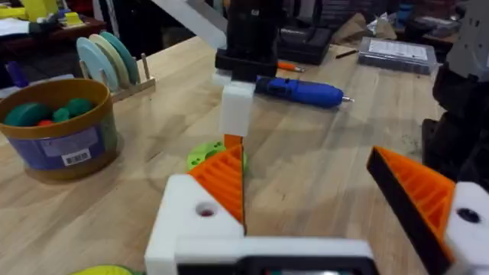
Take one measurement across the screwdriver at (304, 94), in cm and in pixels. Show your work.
Real span ~ 4.6 cm
Opposite edges: (303, 103), (307, 81)
Span in pixels = sqrt((307 - 303)**2 + (103 - 81)**2) = 22 px
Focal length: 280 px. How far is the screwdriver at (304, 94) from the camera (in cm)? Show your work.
Depth = focal length * real span / span in pixels = 280 * 4.6 / 22 = 58.5 cm
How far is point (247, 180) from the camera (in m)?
0.405
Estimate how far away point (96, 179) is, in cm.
40.1
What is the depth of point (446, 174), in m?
0.403
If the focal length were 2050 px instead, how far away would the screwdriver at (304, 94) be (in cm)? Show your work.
Depth = focal length * real span / span in pixels = 2050 * 4.6 / 22 = 428.6 cm
